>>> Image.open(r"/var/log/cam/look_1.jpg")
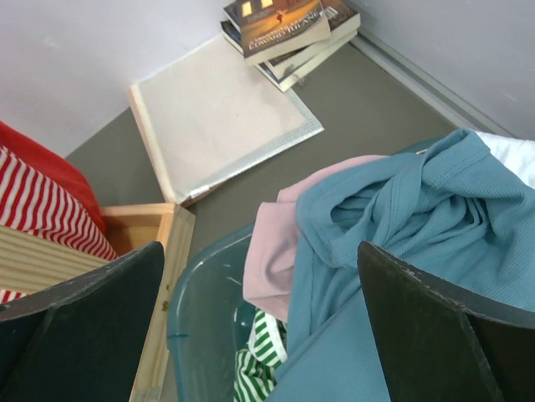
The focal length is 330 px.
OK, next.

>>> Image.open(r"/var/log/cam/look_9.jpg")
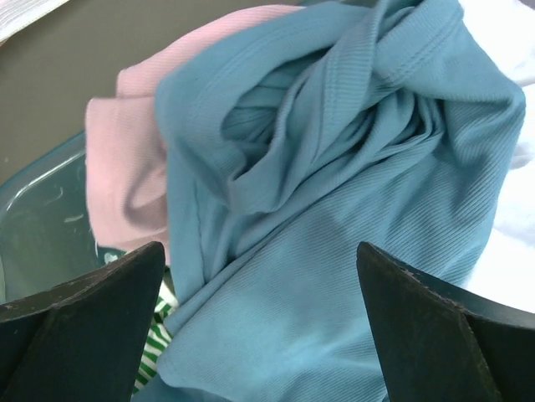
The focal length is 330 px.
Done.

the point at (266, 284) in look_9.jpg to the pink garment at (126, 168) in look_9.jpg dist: 0.106m
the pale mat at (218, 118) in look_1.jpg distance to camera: 0.519m
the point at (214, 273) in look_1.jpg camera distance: 0.346m
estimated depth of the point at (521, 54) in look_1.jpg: 0.293m
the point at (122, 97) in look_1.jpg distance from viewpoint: 0.634m
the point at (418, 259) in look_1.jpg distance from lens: 0.238m
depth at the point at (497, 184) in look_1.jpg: 0.214m
